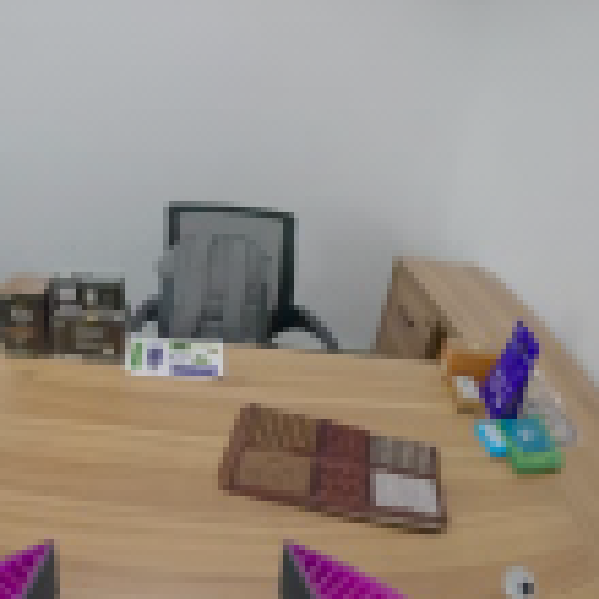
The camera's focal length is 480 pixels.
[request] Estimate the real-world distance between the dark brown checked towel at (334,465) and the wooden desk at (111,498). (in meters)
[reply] 0.344 m
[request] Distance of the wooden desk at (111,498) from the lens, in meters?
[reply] 0.580 m
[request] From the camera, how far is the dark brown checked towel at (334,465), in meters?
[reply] 0.716 m
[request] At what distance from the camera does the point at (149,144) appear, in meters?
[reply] 1.802 m
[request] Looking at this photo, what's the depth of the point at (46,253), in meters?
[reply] 1.881 m
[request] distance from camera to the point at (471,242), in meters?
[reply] 2.109 m
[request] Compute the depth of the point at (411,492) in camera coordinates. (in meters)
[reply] 0.695 m
